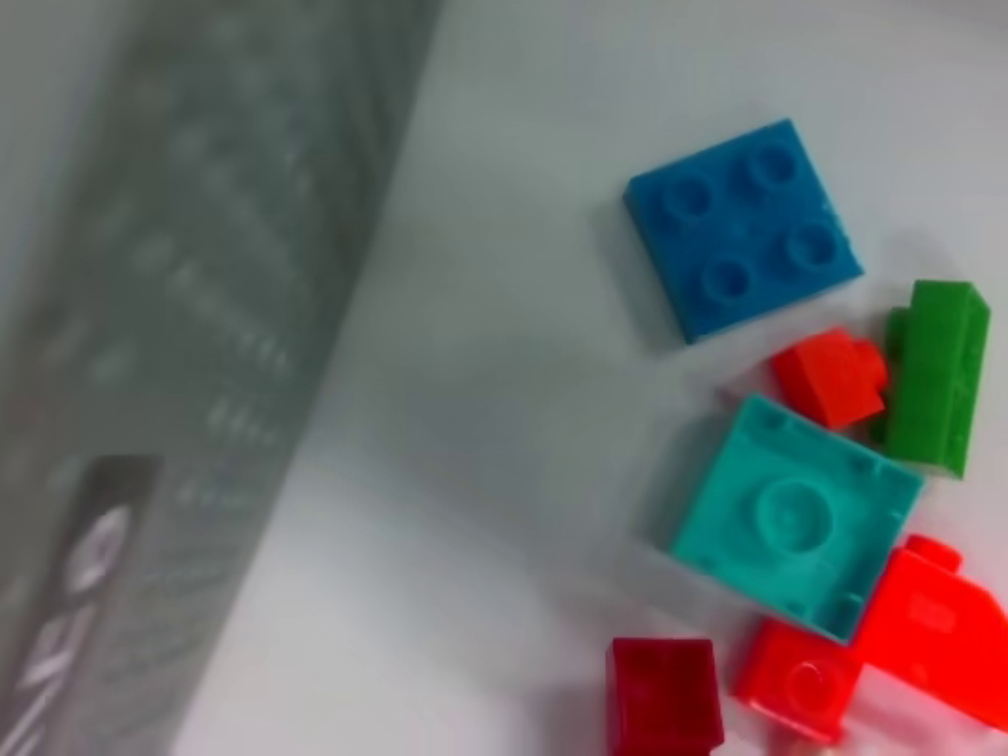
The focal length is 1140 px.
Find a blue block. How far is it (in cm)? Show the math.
Pixel: (741, 234)
Edges: (655, 264), (824, 195)
Size in pixels = √((824 − 655)² + (264 − 195)²) = 183 px
Physical size ≈ 3.1 cm
Distance from the camera = focal length × physical size / size in pixels = 1140 × 3.1 / 183 = 19.3 cm
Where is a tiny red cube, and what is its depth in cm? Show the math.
Pixel: (666, 691)
Edges: (615, 696), (717, 696)
Size in pixels = 717 − 615 = 102 px
Physical size ≈ 1.6 cm
Distance from the camera = focal length × physical size / size in pixels = 1140 × 1.6 / 102 = 17.9 cm
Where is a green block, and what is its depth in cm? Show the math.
Pixel: (939, 333)
Edges: (915, 465), (945, 283)
Size in pixels = √((945 − 915)² + (465 − 283)²) = 184 px
Physical size ≈ 3.1 cm
Distance from the camera = focal length × physical size / size in pixels = 1140 × 3.1 / 184 = 19.2 cm
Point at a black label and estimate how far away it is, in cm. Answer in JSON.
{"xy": [119, 482], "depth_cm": 10.7}
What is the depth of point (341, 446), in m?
0.21
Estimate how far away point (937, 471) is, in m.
0.19
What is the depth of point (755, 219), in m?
0.20
